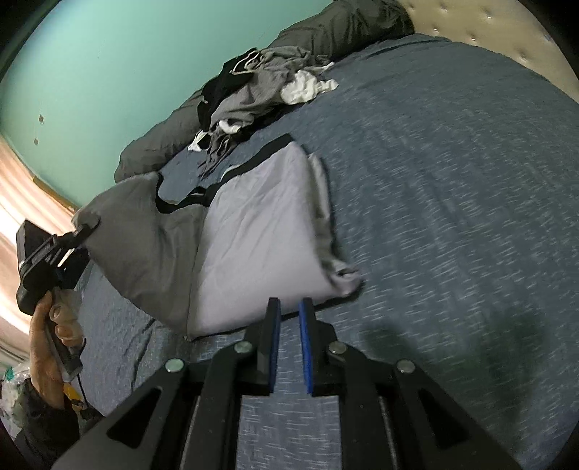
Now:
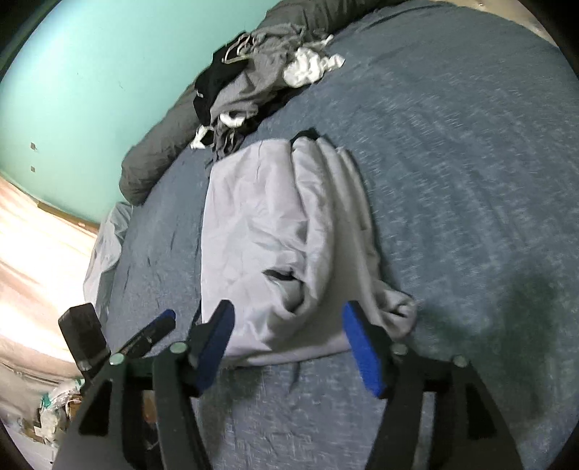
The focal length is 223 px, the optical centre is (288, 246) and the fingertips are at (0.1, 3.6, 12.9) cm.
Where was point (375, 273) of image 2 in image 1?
[327, 249]
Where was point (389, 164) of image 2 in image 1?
[354, 168]
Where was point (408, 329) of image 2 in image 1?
[351, 291]
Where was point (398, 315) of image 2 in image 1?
[343, 278]
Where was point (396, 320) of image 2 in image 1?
[341, 281]
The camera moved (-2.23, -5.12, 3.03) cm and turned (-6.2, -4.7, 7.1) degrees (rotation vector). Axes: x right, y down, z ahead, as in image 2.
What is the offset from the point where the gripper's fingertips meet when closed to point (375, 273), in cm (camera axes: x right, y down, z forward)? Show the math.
Match in image 1: (327, 249)
Lens distortion: small
Without the rotation = (327, 249) rotated by (6.2, 4.7, -7.1) degrees = (345, 219)
Shift in y = 219 − 273 = -54 px
Pixels from centre = 219 − 246 = -27 px
Depth = (focal length × move down − pixels from centre × move ahead) ÷ shift = (223 × (-5.12) − (-27) × 3.03) ÷ (-54) = (-1141.76 − (-81.81)) ÷ (-54) = -1059.95 ÷ (-54) = 19.6 cm
Right of the camera ≈ 8.2 cm
Down from the camera ≈ 2.5 cm
From the fingertips = (right, down, depth) − fingertips = (8.2, 2.5, 19.6) − (0.1, 3.6, 12.9) = (8.1, -1.1, 6.7) cm
If I closed now, would that point be between the fingertips? no
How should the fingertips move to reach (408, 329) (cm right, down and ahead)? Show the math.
Match in image 1: (351, 291)
Lens distortion: too large to triangulate
Depth ≈ 15.0 cm
Right of the camera ≈ 9.6 cm
Down from the camera ≈ 6.6 cm
From the fingertips = (right, down, depth) − fingertips = (9.6, 6.6, 15.0) − (0.1, 3.6, 12.9) = (9.5, 3.0, 2.1) cm
If I closed now, would that point be between the fingertips? no
